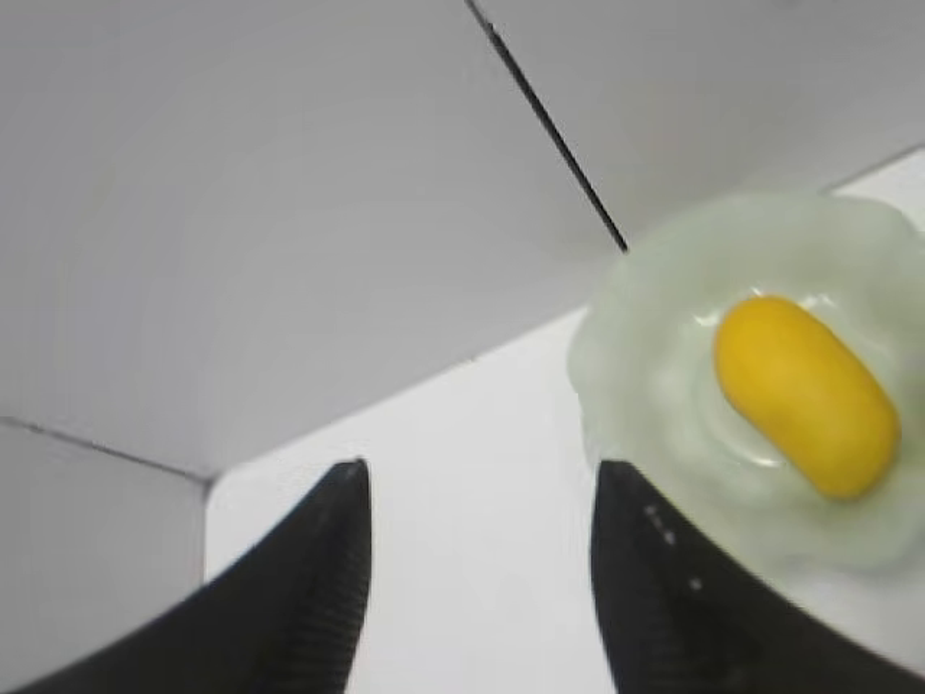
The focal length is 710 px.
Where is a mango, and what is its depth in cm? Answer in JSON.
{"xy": [788, 375], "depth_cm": 36.3}
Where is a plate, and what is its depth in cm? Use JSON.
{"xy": [843, 256], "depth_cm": 39.8}
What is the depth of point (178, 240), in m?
0.37
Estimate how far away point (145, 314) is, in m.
0.41
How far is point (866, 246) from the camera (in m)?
0.39
